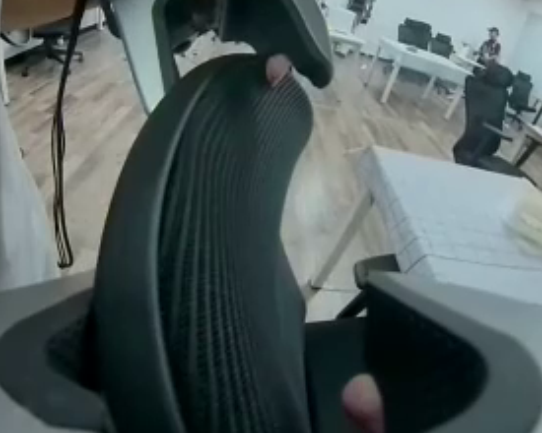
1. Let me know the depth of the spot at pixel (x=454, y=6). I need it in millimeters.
4458 mm, roughly.
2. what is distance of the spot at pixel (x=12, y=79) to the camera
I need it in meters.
I'd say 1.935 m.
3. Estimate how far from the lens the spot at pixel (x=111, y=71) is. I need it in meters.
Its depth is about 2.507 m.
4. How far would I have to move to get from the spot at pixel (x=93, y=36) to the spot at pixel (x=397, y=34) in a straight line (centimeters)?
roughly 549.3 cm
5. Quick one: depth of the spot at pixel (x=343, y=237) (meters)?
1.226 m from the camera.
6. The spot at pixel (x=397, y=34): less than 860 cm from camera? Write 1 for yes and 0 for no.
1
